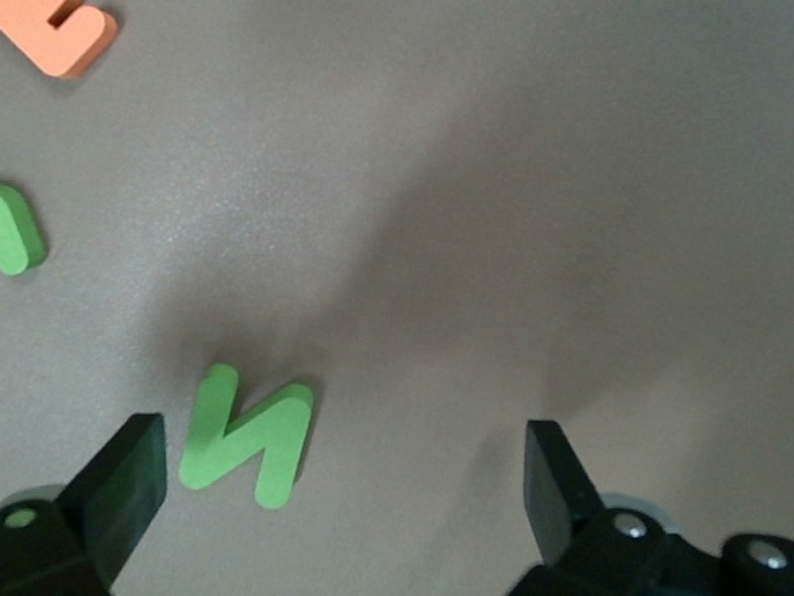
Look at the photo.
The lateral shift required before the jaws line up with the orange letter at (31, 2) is 7.3 centimetres to the left.
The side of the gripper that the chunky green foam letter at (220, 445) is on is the left.
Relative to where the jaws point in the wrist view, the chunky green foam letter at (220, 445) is 0.2 centimetres up.
